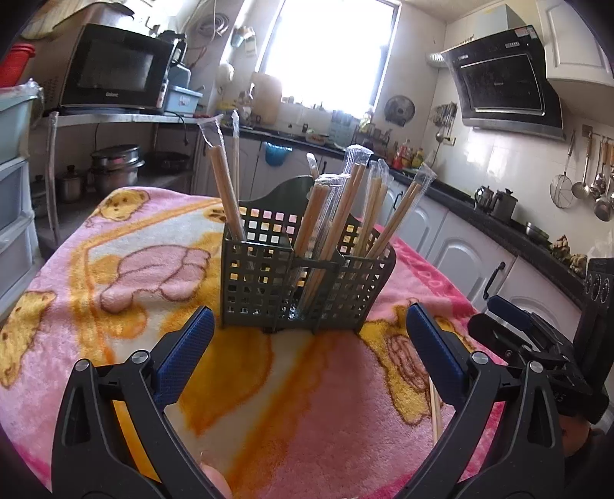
The surface at (277, 250) lies at roughly 20.9 cm from the camera.
The camera sees the surface at (232, 233) at a depth of 19.7 cm.
The picture puts the surface at (156, 142) at a depth of 133.2 cm.
The direct distance between the surface at (181, 126) and the surface at (156, 142) works out to 22.9 cm.
In the depth comparison of the surface at (181, 126) and the surface at (490, 122), the closer one is the surface at (490, 122).
Of the surface at (292, 196) and the surface at (243, 140), the lower depth value goes to the surface at (292, 196).
A straight line from the surface at (243, 140) to the surface at (277, 250) would be 142.5 cm long.
